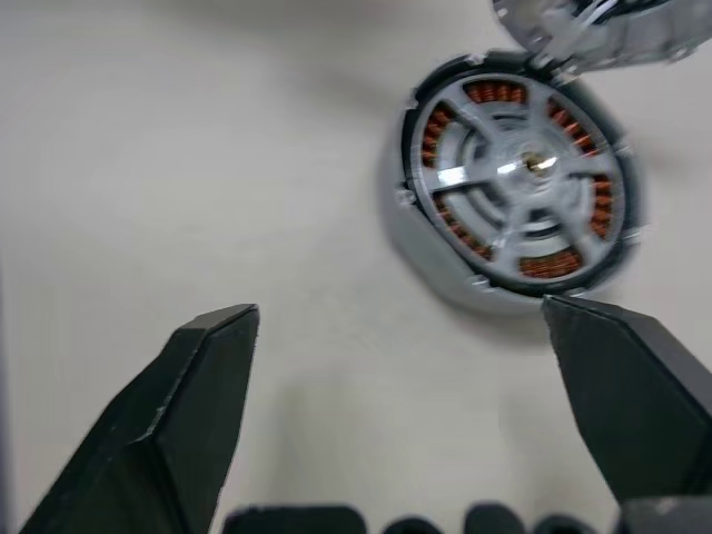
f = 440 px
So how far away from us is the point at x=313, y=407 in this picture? 139 millimetres
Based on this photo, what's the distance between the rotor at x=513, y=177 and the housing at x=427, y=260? 42 millimetres
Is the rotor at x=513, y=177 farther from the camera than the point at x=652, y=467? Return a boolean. True
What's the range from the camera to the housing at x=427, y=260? 148 millimetres
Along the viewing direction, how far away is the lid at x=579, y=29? 150 millimetres
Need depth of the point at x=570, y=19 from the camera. 148 millimetres
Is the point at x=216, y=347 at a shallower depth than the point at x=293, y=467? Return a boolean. True
